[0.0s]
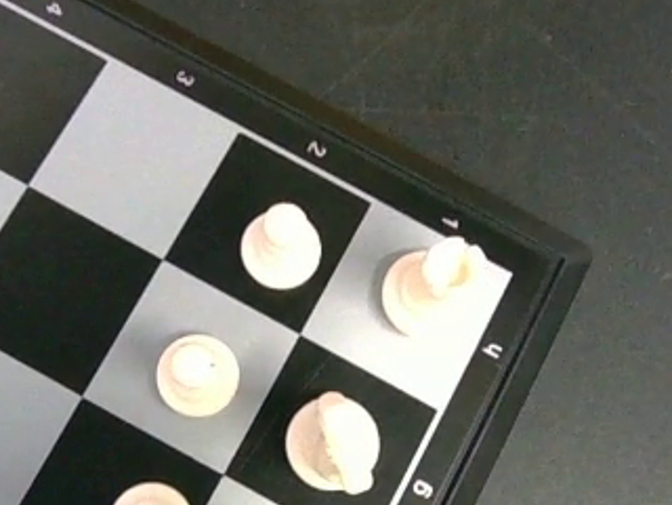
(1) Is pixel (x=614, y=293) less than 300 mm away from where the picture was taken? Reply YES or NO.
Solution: YES
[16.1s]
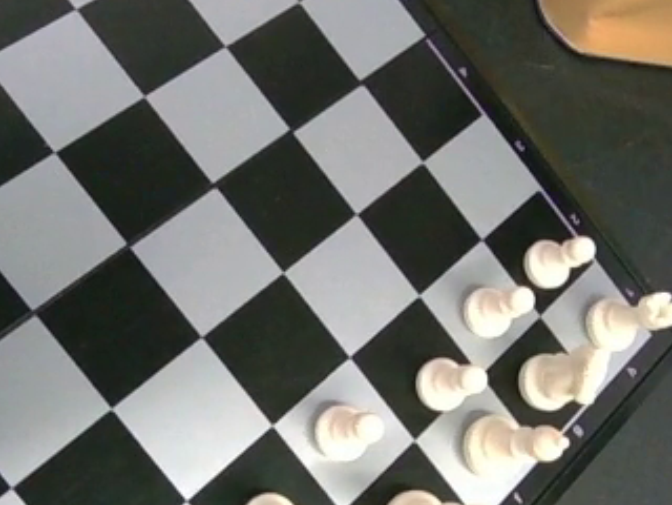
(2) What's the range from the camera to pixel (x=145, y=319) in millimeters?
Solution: ~221 mm
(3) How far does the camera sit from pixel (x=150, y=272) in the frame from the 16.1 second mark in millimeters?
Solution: ~225 mm
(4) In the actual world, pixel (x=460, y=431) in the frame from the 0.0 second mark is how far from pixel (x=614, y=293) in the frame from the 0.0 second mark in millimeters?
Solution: ~54 mm
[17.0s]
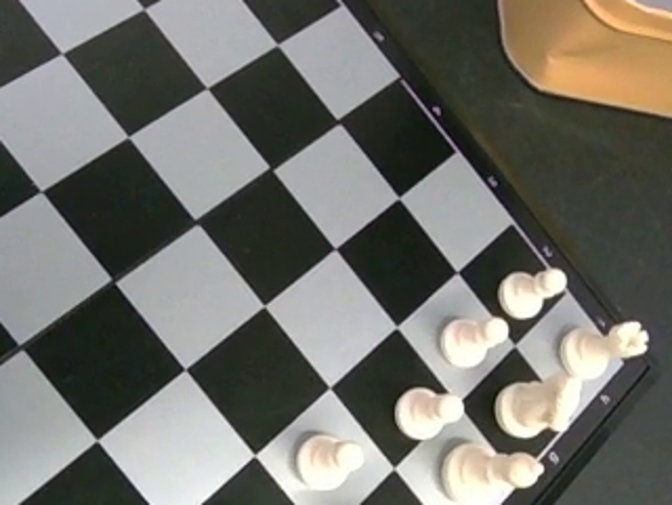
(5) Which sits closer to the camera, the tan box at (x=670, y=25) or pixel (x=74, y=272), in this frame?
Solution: pixel (x=74, y=272)
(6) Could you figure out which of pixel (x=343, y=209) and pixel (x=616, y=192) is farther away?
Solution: pixel (x=616, y=192)
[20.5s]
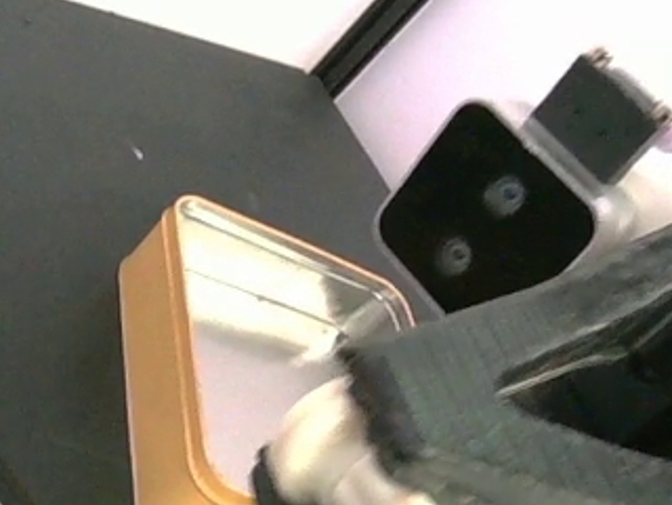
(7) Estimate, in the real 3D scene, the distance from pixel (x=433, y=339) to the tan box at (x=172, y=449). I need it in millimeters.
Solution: ~282 mm
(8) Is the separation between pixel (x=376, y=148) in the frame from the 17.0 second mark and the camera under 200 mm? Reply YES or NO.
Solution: NO
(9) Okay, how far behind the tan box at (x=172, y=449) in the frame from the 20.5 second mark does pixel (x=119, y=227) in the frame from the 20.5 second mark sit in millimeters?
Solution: ~128 mm
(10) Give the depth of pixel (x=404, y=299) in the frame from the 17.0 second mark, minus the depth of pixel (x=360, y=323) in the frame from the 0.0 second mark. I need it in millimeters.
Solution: 100 mm
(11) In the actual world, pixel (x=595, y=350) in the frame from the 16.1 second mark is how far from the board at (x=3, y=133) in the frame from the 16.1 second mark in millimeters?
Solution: ~175 mm
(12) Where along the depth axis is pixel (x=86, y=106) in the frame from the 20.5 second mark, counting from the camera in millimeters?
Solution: ~540 mm
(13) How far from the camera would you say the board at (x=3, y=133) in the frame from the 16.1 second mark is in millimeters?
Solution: ~220 mm
